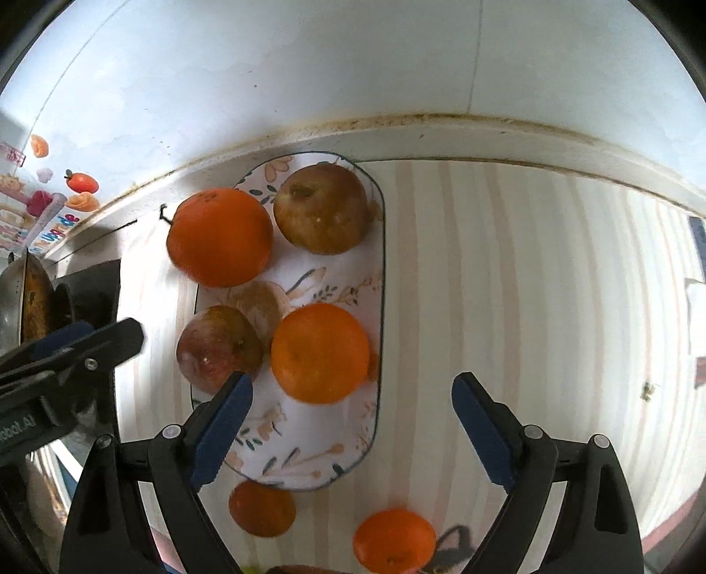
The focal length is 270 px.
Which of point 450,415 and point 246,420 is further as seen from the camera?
point 246,420

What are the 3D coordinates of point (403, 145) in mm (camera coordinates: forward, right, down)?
(200, 45, -131)

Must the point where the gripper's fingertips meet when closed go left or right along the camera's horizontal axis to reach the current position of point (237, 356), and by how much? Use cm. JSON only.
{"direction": "left", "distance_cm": 7.3}

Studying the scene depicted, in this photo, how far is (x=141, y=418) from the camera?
0.232 m

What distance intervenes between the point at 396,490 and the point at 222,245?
218 mm

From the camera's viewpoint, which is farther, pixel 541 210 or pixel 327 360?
pixel 541 210

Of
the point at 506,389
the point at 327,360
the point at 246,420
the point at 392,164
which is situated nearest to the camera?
the point at 327,360

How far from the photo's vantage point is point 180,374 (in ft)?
0.748

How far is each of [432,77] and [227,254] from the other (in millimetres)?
188

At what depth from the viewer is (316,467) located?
16.9 cm

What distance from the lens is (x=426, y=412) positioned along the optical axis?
0.180m

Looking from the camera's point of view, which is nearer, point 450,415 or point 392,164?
point 450,415

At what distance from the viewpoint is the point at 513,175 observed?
195mm

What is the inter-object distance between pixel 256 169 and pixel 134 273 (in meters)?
0.217

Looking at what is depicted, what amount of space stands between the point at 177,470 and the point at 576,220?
0.305m

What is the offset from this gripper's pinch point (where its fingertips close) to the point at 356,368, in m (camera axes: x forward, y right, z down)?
(0.022, 0.002, 0.002)

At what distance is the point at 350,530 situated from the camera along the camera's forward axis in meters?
0.171

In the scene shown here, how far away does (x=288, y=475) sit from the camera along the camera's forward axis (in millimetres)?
170

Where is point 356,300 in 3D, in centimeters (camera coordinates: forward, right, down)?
(19.3, 0.4, 0.0)

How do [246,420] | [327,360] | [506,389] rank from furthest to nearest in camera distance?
[246,420] → [506,389] → [327,360]

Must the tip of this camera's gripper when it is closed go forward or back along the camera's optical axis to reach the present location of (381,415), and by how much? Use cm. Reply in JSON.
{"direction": "forward", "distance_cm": 5.7}

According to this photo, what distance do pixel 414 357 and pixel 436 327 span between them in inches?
1.05

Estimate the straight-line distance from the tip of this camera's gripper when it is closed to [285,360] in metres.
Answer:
0.044

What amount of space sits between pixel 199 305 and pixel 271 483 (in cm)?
15.5

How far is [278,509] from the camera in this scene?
0.152 meters

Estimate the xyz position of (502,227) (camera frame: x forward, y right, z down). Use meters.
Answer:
(0.191, 0.124, -0.060)

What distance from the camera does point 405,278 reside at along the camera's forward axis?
0.201 m
